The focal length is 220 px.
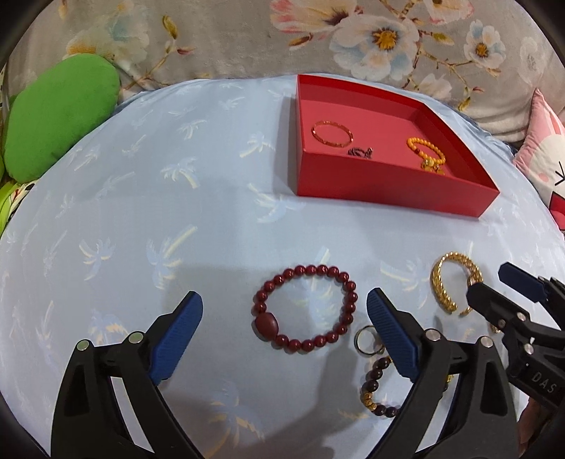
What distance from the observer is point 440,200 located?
17.4 centimetres

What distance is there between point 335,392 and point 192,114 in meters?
0.36

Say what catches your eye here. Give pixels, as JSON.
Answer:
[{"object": "dark beaded bracelet", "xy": [373, 387]}]

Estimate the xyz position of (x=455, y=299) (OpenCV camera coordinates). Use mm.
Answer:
(143, 58, 130)

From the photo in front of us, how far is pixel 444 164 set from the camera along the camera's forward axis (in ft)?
0.81

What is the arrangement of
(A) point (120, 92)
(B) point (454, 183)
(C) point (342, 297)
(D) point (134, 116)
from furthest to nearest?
(A) point (120, 92)
(D) point (134, 116)
(B) point (454, 183)
(C) point (342, 297)

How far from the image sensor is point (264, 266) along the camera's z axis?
0.470 feet

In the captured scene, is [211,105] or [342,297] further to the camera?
[211,105]

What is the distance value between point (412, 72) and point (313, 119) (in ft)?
1.31

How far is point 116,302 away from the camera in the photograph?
0.12 m

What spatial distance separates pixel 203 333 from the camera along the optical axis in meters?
0.11

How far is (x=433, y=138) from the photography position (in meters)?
0.28

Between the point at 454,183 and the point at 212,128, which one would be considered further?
the point at 212,128

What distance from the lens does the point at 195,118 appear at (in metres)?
0.26

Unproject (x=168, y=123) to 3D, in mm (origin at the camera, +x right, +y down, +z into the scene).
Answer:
(-166, -154, 258)

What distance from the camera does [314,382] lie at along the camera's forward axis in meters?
0.10

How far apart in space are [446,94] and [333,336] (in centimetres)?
69.2

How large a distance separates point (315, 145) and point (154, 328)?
231mm
